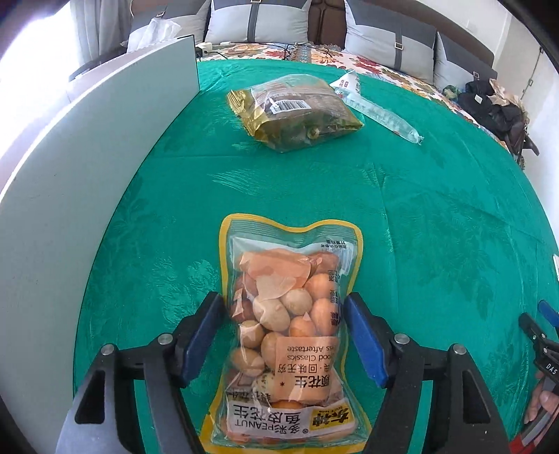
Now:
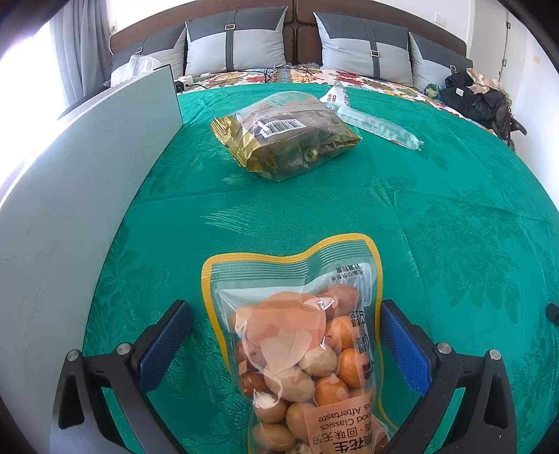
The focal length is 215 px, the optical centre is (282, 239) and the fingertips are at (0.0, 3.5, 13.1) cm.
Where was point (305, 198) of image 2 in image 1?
[302, 169]
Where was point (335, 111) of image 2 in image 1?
[344, 96]
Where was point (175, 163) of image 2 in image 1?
[189, 126]
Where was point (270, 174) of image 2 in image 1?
[274, 145]
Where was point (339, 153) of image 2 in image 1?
[341, 135]
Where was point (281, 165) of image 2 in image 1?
[285, 138]
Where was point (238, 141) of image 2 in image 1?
[250, 113]
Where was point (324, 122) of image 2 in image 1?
[328, 106]
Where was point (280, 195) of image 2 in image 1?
[280, 164]
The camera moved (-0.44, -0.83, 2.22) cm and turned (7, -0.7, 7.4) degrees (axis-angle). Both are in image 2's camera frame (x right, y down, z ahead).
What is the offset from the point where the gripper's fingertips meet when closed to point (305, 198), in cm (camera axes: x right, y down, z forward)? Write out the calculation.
In image 1: (302, 169)
Lens distortion: small
Corrected for the turn = (302, 169) rotated by (-7, 0.7, -7.4) degrees = (297, 195)
Parallax in x = 297 - 305 = -8 px, too small to triangulate
Depth by eye ≈ 15.7 cm
Right of the camera = (x - centre x) · depth / focal length = (305 - 282) · 15.7 / 215 = 1.7 cm
Down from the camera = (y - centre y) · depth / focal length = (198 - 239) · 15.7 / 215 = -3.0 cm
Offset = (right, down, depth) - fingertips = (1.7, -3.0, 15.7) - (0.0, 3.5, 13.1) = (1.7, -6.5, 2.6) cm
Between the fingers? no
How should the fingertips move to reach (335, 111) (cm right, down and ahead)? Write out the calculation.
In image 1: (344, 96)
Lens distortion: too large to triangulate
Depth by eye ≈ 24.2 cm
Right of the camera ≈ 7.1 cm
Down from the camera ≈ -17.0 cm
Offset = (right, down, depth) - fingertips = (7.1, -17.0, 24.2) - (0.0, 3.5, 13.1) = (7.1, -20.5, 11.1) cm
Between the fingers? no
